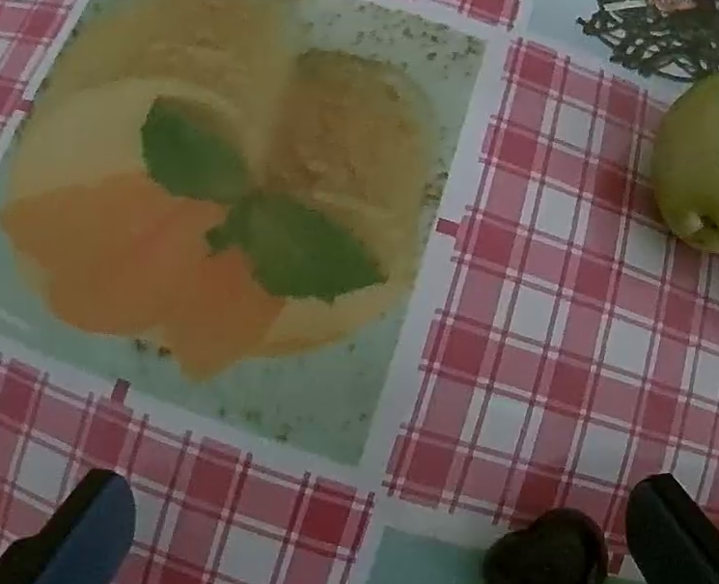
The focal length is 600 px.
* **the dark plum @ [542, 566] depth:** 10.8 cm.
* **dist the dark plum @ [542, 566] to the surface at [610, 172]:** 10.0 cm.
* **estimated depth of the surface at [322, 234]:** 13.7 cm.
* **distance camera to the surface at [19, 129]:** 13.9 cm.
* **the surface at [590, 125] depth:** 14.7 cm.
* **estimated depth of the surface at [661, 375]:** 13.4 cm.
